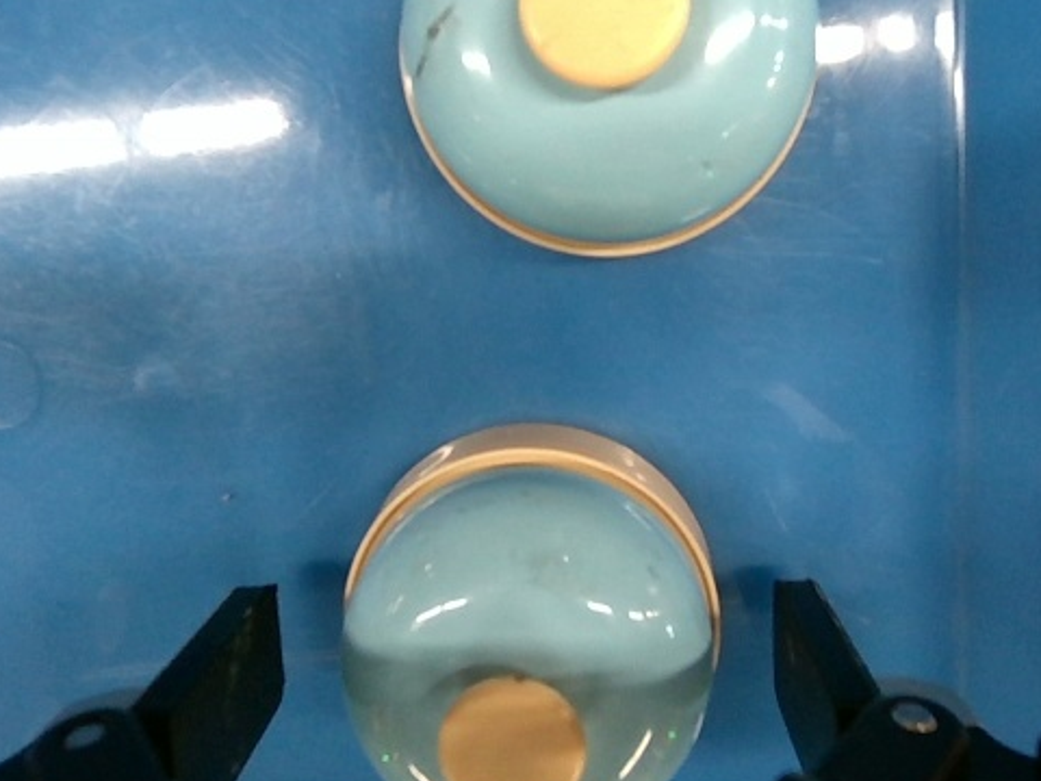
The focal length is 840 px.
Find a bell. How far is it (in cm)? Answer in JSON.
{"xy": [532, 602], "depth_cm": 11.5}
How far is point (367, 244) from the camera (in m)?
0.144
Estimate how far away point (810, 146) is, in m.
0.139
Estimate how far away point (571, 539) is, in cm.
12.0
